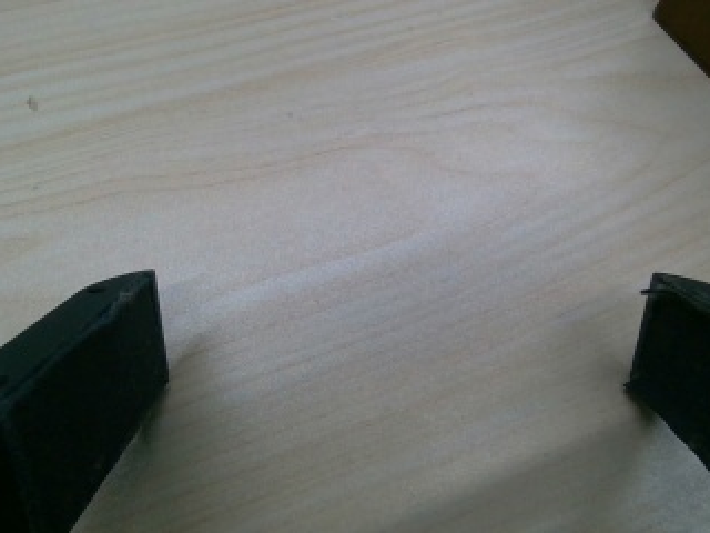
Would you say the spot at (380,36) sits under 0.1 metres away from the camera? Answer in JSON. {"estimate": false}
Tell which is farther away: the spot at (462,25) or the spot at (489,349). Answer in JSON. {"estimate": "spot at (462,25)"}
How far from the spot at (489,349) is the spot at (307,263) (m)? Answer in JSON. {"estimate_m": 0.042}
